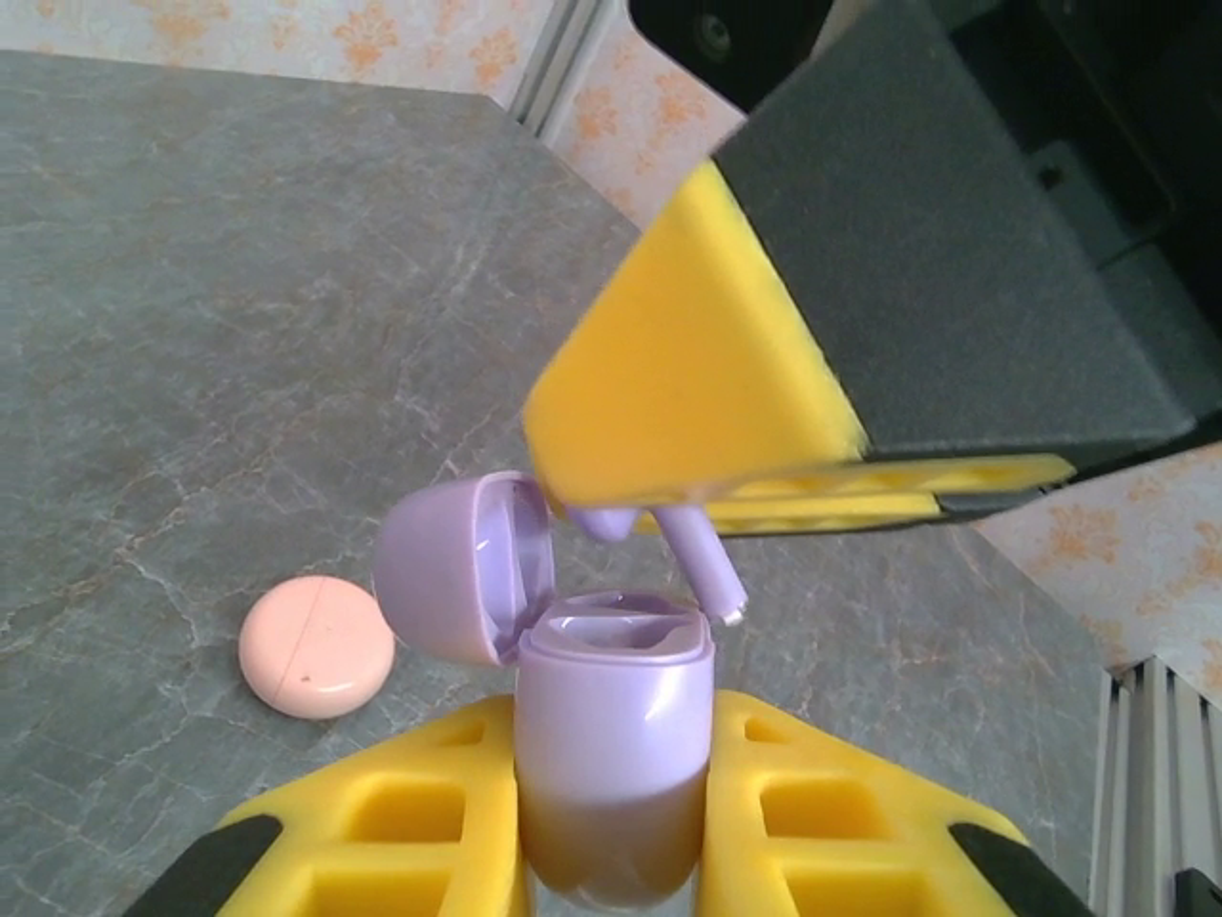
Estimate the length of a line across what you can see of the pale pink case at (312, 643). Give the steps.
Real span ≈ 4.8 cm
Edge pixels: (283, 584), (347, 712)
Apparent span = √((347 − 283)² + (712 − 584)²) = 143 px
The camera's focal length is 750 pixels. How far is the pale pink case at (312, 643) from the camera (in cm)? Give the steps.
Distance from the camera = focal length × real span ÷ apparent span = 750 × 4.8 ÷ 143 = 25.2 cm
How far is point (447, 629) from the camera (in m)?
0.076
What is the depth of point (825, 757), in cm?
7.2
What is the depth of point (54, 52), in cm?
42.6
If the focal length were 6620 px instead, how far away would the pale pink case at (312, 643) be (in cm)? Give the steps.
Distance from the camera = focal length × real span ÷ apparent span = 6620 × 4.8 ÷ 143 = 222.2 cm
